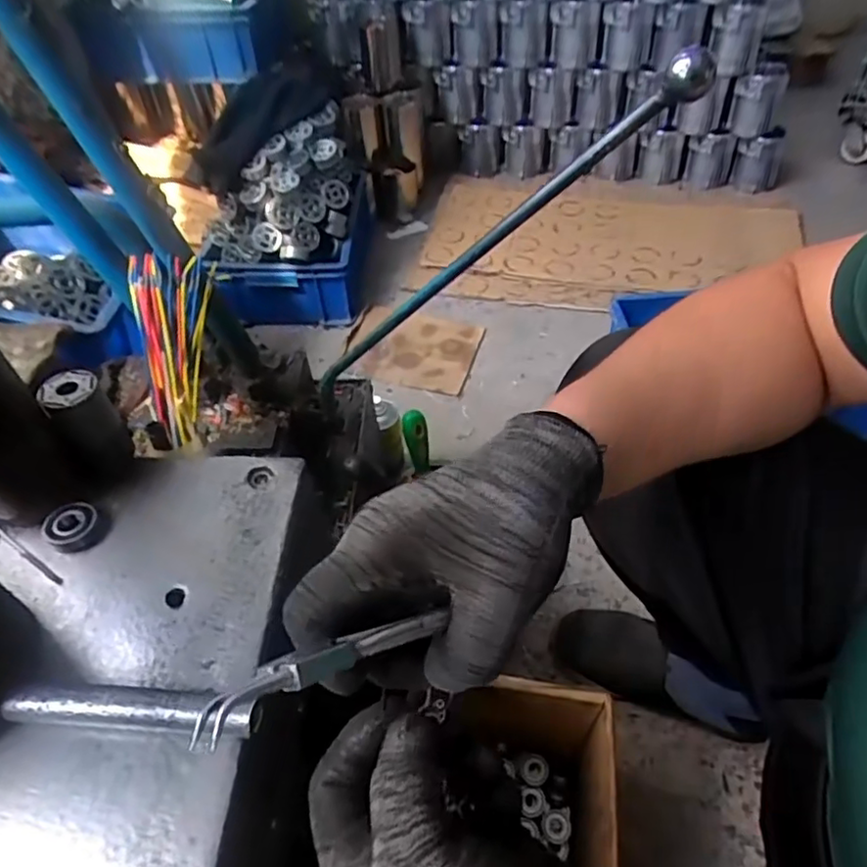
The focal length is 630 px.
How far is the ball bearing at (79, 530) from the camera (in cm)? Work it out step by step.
Edges: (41, 527), (109, 527)
Physical span ≈ 4.7 cm
Apparent span = 109 - 41 = 68 px
Distance = focal length × physical span / apparent span = 630 × 4.7 / 68 = 43.5 cm
